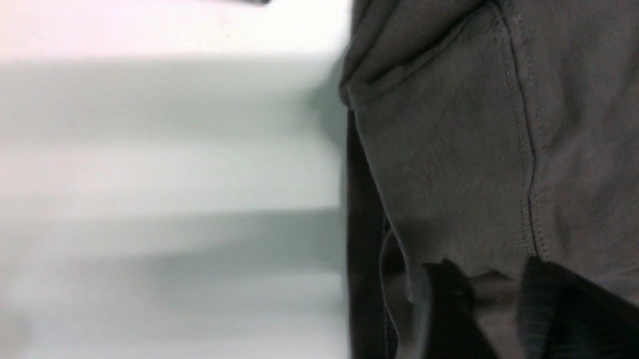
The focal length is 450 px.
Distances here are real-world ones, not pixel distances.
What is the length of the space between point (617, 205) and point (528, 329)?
0.094m

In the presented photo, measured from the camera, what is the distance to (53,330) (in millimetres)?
188

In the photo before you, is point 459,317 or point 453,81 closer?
point 459,317

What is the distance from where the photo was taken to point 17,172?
0.166 metres

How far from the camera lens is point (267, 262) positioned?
0.599 feet

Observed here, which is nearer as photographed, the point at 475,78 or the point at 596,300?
the point at 596,300

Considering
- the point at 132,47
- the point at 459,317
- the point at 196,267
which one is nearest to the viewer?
the point at 459,317

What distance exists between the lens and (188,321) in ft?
0.623

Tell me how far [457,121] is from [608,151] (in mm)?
60

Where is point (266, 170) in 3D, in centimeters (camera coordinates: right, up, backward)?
(-2.1, 0.6, -17.0)

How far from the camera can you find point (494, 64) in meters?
0.156

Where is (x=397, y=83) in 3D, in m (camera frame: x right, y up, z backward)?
(0.027, 0.035, -0.157)

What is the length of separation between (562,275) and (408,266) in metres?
0.073

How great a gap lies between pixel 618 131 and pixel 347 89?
0.102m

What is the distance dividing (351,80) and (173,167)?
0.239 feet

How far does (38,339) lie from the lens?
19.0 cm

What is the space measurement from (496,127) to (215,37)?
103 mm

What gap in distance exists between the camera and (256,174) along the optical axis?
17.1 centimetres

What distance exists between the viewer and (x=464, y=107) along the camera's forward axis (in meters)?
0.160

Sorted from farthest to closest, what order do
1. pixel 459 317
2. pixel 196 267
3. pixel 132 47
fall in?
pixel 196 267 → pixel 132 47 → pixel 459 317

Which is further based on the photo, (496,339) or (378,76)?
(496,339)

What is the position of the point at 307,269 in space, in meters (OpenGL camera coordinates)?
(-0.006, -0.035, -0.185)

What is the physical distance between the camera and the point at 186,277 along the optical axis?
18.3 centimetres
